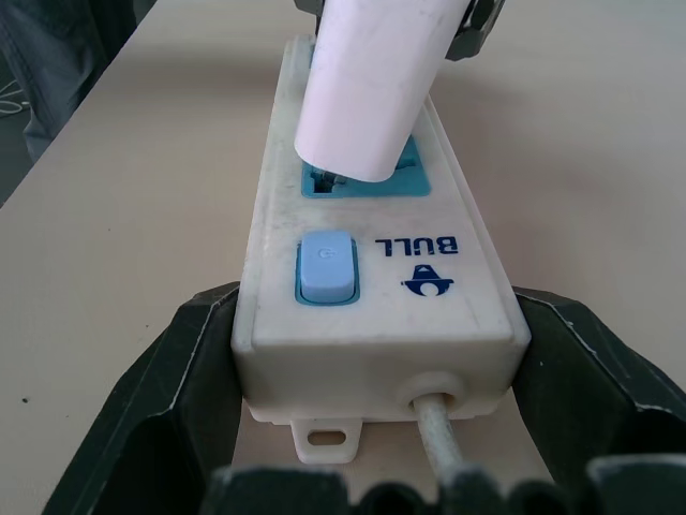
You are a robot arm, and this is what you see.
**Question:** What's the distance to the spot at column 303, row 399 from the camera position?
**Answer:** Roughly 85 millimeters from the viewpoint.

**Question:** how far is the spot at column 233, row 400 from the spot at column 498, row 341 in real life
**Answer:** Roughly 50 millimeters in a straight line.

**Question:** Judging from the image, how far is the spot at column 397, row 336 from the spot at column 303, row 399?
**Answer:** About 24 millimeters, straight-line.

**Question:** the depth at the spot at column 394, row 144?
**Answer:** The depth is 94 millimeters.

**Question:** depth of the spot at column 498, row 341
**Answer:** Estimated at 76 millimeters.

